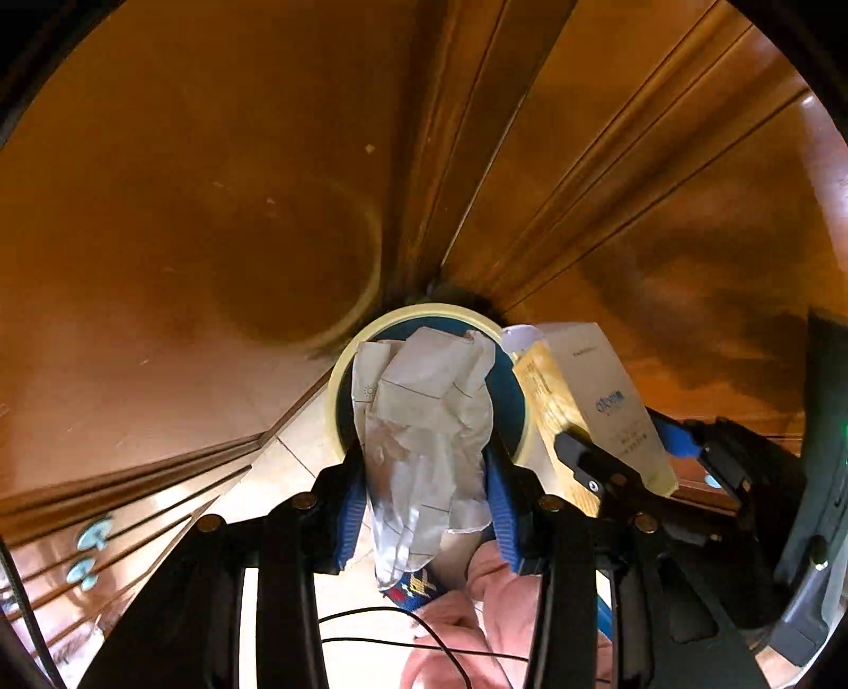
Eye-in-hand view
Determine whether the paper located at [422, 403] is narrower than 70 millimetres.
yes
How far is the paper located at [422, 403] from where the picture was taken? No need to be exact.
104 millimetres
